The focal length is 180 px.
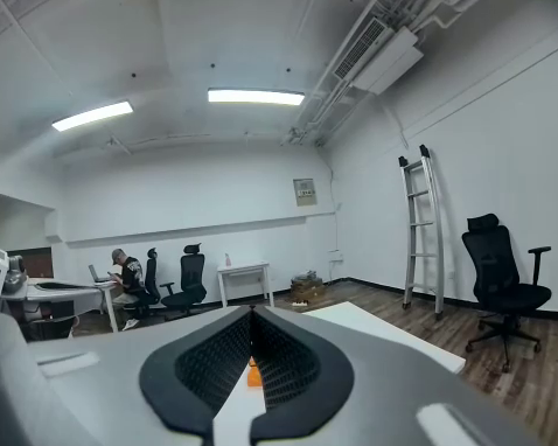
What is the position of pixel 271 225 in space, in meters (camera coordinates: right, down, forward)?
(-0.122, 0.047, 2.853)

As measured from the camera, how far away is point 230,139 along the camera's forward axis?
268.7 centimetres

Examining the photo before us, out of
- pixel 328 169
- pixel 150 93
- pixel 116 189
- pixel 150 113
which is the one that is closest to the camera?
pixel 150 93

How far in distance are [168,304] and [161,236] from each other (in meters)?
1.137

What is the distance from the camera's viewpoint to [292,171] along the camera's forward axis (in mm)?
2997

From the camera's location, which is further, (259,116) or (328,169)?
(328,169)

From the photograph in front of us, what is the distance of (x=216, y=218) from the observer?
2564mm

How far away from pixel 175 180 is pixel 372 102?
3.120m

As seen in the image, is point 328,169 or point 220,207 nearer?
point 220,207

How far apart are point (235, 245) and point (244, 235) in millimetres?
223

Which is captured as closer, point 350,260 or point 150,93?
point 150,93

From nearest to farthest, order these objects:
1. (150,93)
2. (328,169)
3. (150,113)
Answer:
(150,93) < (150,113) < (328,169)

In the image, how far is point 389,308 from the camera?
176.7 centimetres

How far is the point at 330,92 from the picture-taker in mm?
2028

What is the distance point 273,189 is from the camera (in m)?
2.867

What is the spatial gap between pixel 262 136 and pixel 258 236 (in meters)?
1.696

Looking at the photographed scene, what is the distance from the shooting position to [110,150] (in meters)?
2.017

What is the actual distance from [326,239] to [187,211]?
7.764ft

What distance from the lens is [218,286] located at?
253.2cm

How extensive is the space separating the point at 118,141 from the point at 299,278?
135.54 inches

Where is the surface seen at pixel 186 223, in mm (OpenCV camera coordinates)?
(-1401, 9, 2416)

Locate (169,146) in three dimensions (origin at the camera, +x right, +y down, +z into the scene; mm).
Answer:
(-1767, -1276, 2403)

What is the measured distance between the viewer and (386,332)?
0.466m
